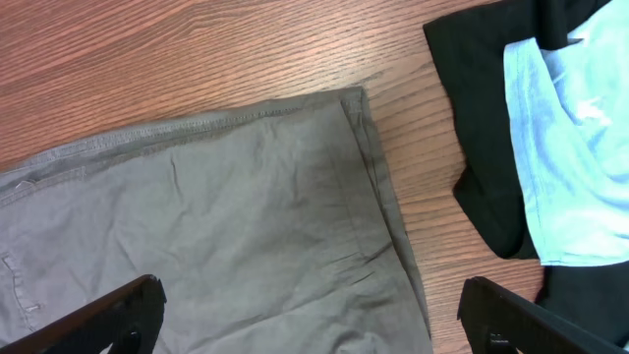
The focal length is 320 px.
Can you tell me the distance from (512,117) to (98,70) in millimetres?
379

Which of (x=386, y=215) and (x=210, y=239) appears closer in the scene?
(x=386, y=215)

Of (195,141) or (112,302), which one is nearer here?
(112,302)

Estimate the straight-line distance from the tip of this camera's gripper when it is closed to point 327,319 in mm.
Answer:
253

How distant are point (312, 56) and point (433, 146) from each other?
134mm

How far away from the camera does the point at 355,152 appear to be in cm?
29.4

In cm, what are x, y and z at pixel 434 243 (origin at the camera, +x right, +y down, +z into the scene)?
(11.8, 6.5, 30.5)

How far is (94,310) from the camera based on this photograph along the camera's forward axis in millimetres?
69

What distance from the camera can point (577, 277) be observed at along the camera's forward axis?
285 mm

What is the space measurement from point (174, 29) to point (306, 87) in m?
0.132

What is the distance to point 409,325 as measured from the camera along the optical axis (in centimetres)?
32.7

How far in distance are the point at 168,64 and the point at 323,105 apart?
0.496 ft

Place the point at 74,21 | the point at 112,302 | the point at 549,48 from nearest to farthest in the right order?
the point at 112,302, the point at 549,48, the point at 74,21

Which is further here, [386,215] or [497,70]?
[386,215]

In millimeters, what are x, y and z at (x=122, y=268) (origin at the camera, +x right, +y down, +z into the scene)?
(-204, 101, 341)

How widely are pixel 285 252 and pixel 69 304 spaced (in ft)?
0.841

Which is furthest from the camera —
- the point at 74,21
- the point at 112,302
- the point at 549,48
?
the point at 74,21

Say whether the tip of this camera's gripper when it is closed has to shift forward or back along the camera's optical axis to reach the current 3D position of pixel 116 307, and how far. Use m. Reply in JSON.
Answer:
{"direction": "back", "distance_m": 0.022}

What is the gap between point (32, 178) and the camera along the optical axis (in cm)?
34.2

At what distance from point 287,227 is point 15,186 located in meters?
0.303

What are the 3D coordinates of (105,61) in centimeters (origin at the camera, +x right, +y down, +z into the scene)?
(-19.8, -11.0, 30.4)

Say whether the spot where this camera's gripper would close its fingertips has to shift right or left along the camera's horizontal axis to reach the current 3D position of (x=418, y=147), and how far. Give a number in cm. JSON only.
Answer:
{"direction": "right", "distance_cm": 9.6}

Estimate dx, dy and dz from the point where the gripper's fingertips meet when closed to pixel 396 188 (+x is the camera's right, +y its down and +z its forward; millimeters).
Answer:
(79, -23, 203)

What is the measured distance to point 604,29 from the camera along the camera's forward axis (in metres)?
0.233

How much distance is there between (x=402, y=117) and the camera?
28.3 centimetres

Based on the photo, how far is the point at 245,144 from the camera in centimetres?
30.6

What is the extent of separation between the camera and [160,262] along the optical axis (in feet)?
1.108
